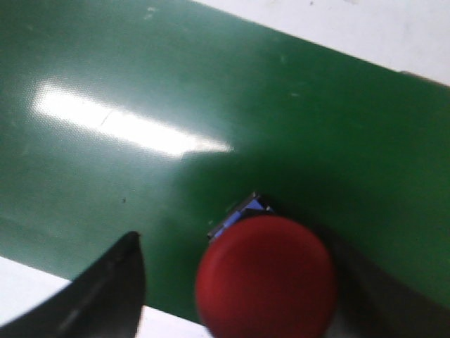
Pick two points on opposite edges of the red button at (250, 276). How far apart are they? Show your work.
Actual size ~ 3.5 cm
Opposite edges: (197, 276), (334, 276)
Size in pixels = 334 - 197 = 137 px
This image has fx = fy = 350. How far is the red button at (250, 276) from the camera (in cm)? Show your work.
Distance = focal length * actual size / size in pixels = 350 * 3.5 / 137 = 8.9 cm
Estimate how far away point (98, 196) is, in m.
0.168
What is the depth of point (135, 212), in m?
0.167
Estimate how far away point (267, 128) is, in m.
0.169
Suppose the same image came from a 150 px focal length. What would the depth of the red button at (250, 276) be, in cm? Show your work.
Distance = focal length * actual size / size in pixels = 150 * 3.5 / 137 = 3.8 cm
